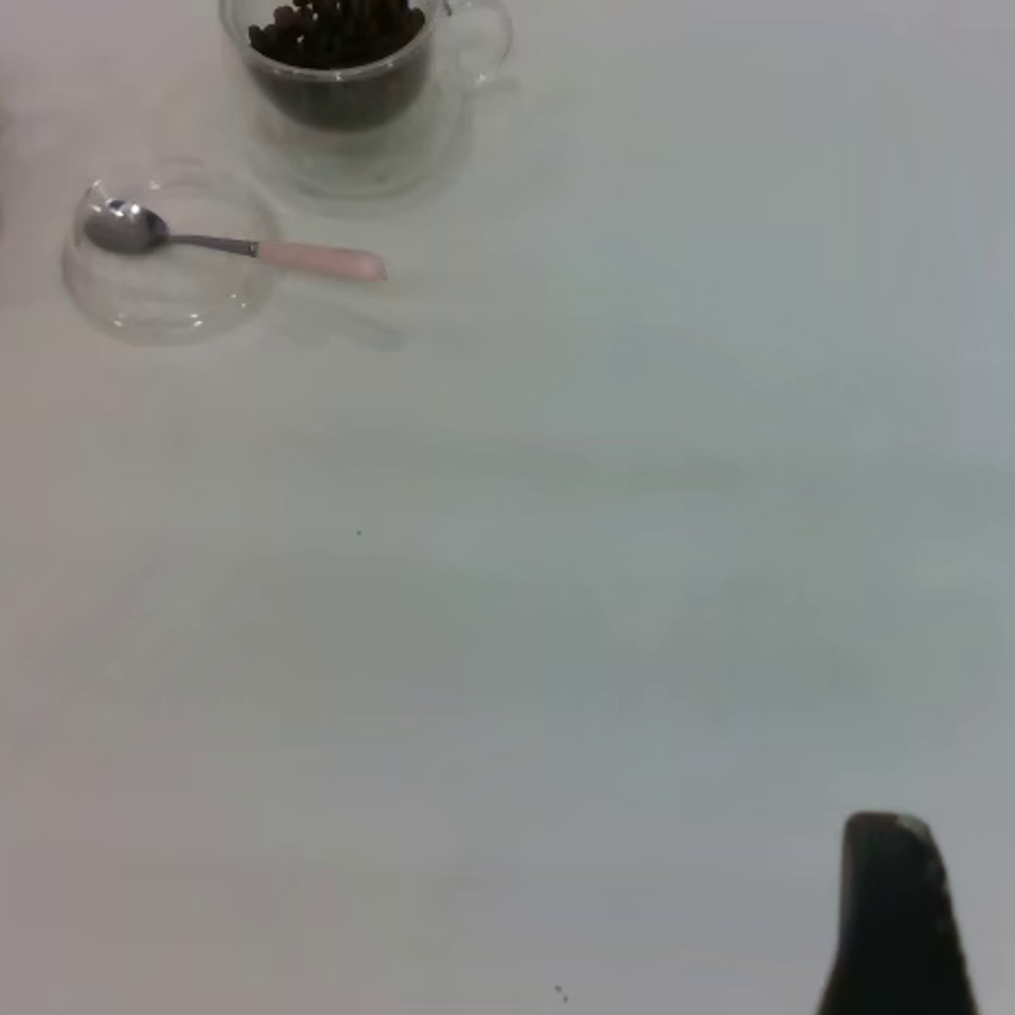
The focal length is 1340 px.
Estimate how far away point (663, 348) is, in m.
0.551
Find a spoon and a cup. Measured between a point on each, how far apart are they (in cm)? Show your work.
Spoon: pixel (122, 230), depth ≈ 55.7 cm
Cup: pixel (366, 131), depth ≈ 56.6 cm
Difference across the image ≈ 10.8 cm
Depth difference = 56.6 - 55.7 = 0.9 cm
Distance = sqrt(difference across the image^2 + depth difference^2) = sqrt(10.8^2 + 0.9^2) = 10.8 cm
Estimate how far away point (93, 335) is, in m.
0.536
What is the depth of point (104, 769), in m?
0.455
